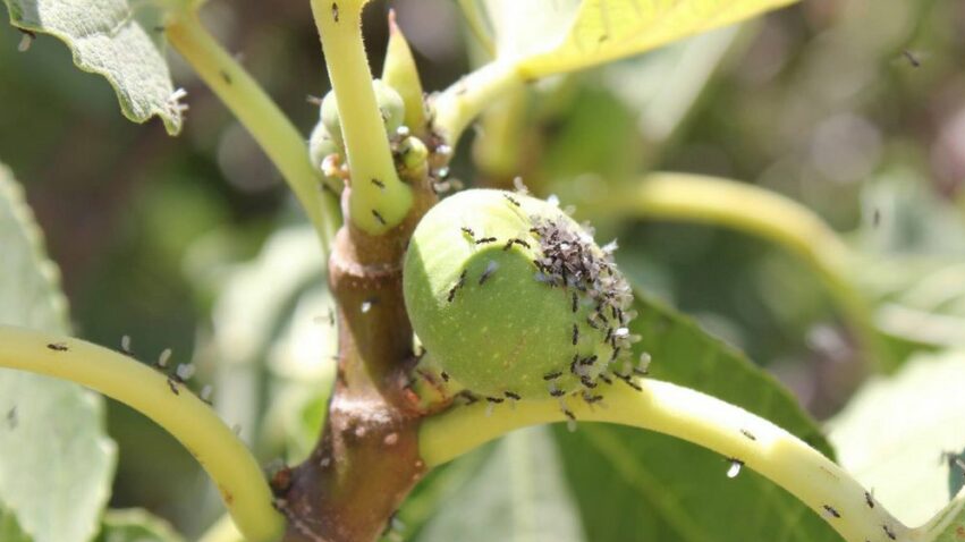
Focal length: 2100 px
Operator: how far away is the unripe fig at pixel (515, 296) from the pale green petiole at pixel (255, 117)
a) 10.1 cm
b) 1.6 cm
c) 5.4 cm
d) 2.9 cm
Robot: c)
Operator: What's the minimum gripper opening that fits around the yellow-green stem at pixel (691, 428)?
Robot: 0.6 cm
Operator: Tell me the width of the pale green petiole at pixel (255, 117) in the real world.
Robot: 0.5 cm
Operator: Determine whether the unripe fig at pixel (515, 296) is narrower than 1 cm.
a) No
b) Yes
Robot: a)
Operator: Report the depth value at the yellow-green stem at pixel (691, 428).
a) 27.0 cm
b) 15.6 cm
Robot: a)
